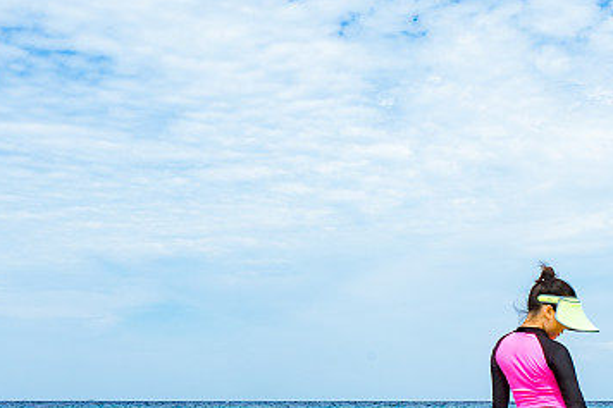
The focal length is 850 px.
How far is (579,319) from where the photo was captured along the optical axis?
6.10m

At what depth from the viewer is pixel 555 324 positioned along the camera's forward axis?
617cm

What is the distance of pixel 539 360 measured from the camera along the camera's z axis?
6127 mm

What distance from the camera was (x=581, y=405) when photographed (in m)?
6.00

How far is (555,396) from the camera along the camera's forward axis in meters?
6.15

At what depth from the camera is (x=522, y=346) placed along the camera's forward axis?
6.19 meters

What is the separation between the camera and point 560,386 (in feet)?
20.1
